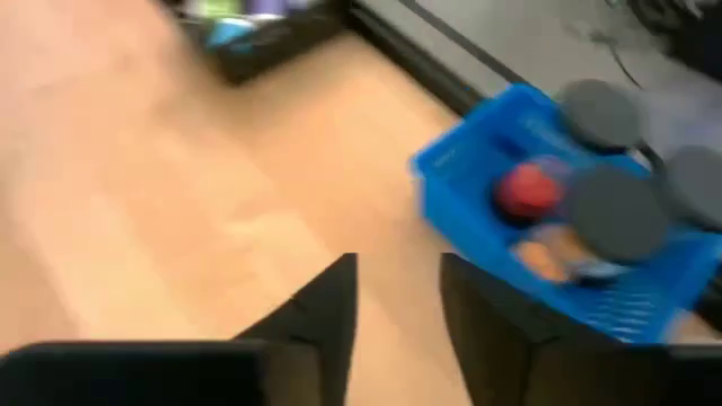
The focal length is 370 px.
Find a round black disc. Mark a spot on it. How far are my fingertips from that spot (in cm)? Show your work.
Where the fingertips would meet: pixel (399, 266), depth ~ 10.9 cm
Round black disc: pixel (617, 214), depth ~ 18.0 cm
Forward = object depth - fingertip depth = 18.0 - 10.9 = 7.1 cm
Right of the fingertips ~ 11.5 cm
Down from the fingertips ~ -1.3 cm
Straight-line distance = sqrt(forward**2 + right**2 + down**2) = sqrt(7.1**2 + 11.5**2 + (-1.3)**2) = 13.6 cm
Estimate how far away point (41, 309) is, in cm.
21.2
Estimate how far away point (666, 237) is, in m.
0.173
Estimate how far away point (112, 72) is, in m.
0.301
